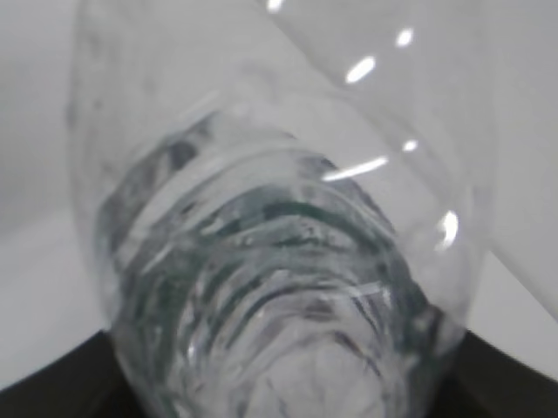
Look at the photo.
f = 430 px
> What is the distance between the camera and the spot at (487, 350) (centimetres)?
About 7.9 centimetres.
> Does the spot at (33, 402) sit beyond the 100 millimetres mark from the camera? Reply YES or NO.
NO.
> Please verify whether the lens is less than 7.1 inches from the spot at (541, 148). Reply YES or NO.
NO.
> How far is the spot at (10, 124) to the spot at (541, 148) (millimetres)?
About 481 millimetres.
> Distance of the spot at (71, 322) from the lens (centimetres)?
About 27.3 centimetres.
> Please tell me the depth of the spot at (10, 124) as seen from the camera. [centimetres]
About 31.8 centimetres.
